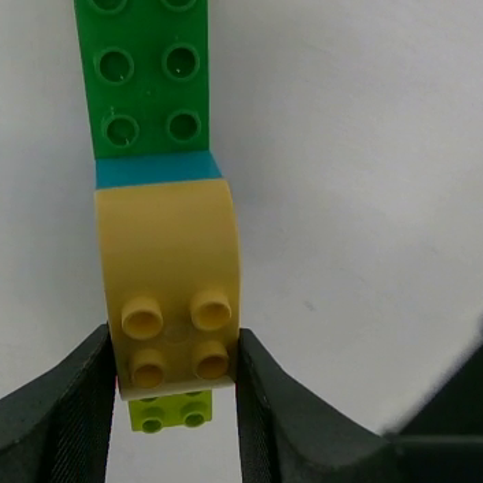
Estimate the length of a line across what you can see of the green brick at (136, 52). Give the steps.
Physical size ≈ 3.0 cm
Edge pixels: (83, 54), (207, 51)
Size in the image = √((207 − 83)² + (54 − 51)²) = 124 px
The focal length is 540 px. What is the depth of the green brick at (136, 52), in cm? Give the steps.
Depth = focal length × physical size / size in the image = 540 × 3.0 / 124 = 13.1 cm
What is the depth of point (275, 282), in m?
0.23
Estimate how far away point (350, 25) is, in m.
0.18
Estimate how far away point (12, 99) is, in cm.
16.5
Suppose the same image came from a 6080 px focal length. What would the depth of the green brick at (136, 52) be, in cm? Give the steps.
Depth = focal length × physical size / size in the image = 6080 × 3.0 / 124 = 147.1 cm
